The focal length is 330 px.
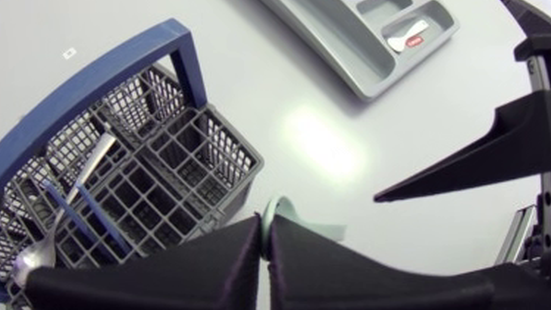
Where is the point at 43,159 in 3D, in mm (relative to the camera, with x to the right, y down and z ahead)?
(-175, 6, 208)

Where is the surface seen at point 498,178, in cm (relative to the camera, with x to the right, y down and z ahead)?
(8.4, 1.0, 10.5)

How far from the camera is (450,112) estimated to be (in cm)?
44.1

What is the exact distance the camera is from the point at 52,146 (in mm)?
218

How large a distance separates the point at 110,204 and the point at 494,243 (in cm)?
45.3

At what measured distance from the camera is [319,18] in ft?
1.515

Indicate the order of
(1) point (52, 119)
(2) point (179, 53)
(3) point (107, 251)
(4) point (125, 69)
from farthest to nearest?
1. (3) point (107, 251)
2. (2) point (179, 53)
3. (4) point (125, 69)
4. (1) point (52, 119)

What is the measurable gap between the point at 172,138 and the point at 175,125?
0.040 ft

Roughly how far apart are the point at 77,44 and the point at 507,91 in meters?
0.702

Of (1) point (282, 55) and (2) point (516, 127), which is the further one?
(1) point (282, 55)

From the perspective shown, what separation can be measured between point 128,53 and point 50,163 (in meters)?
0.129

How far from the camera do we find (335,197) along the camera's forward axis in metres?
0.365

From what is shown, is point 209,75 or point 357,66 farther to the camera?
point 357,66

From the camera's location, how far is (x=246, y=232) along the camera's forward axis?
8.9 cm

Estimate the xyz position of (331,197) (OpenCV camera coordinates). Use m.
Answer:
(0.062, 0.048, 0.365)

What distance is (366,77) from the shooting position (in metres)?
0.433

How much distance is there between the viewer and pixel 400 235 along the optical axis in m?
0.360

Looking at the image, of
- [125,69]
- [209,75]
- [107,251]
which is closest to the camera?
[125,69]

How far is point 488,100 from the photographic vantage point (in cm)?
46.7

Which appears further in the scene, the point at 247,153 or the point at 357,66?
the point at 357,66

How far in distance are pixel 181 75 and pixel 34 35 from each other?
0.368 m

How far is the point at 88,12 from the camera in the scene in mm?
408

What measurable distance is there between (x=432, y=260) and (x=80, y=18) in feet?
1.907
